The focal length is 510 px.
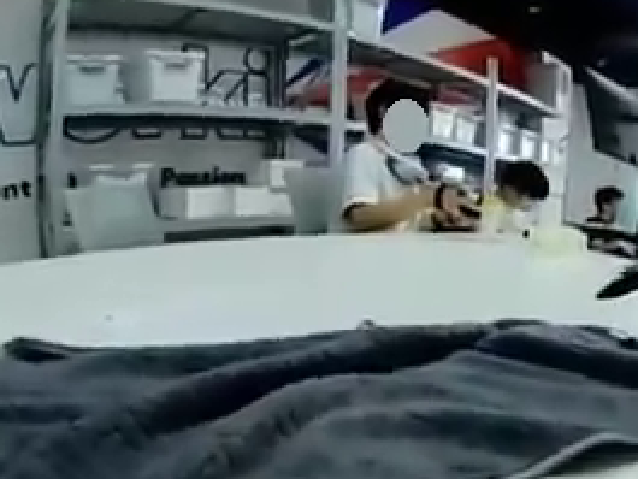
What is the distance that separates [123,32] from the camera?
299.2cm

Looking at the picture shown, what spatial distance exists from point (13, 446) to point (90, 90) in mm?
2519

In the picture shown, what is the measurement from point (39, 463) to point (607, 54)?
7210mm

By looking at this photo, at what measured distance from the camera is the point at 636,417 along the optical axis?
378 millimetres

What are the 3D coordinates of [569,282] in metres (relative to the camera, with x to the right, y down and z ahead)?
(0.578, 0.073, 1.079)

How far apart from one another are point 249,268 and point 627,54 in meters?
6.78

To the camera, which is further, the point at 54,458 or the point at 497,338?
the point at 497,338

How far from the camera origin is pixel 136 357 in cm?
43.4

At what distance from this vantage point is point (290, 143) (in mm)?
4028

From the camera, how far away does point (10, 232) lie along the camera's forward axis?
2.81 metres

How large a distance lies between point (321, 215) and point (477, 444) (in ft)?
6.61

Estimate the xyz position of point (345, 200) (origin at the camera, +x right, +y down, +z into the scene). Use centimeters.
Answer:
(11.7, -17.5, 229.1)

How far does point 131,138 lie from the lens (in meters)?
3.29

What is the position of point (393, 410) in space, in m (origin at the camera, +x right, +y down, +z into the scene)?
(0.056, 0.124, 0.357)

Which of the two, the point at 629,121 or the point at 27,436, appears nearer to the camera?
the point at 27,436

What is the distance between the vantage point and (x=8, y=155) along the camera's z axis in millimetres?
2748

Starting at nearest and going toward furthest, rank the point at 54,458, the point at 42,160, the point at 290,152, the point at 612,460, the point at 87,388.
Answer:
1. the point at 54,458
2. the point at 612,460
3. the point at 87,388
4. the point at 42,160
5. the point at 290,152

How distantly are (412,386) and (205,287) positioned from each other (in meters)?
0.51

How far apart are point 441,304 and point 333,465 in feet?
1.77

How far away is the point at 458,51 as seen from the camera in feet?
16.49

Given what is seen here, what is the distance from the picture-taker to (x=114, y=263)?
105.0 cm

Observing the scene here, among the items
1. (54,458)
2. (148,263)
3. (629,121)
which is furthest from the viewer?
(629,121)

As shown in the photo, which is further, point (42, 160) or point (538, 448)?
point (42, 160)
